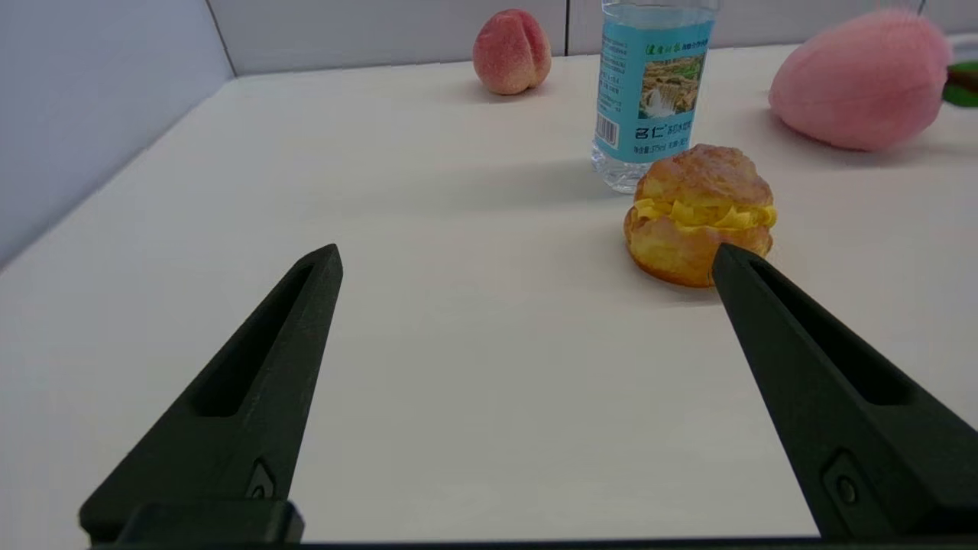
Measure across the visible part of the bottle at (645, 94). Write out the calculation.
Real size ≈ 6.2 cm
Opposite edges: (598, 91), (696, 98)
Size in pixels = √((696 − 598)² + (98 − 91)²) = 98 px
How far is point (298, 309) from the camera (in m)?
0.095
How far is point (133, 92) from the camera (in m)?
0.437
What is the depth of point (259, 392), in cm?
7.6
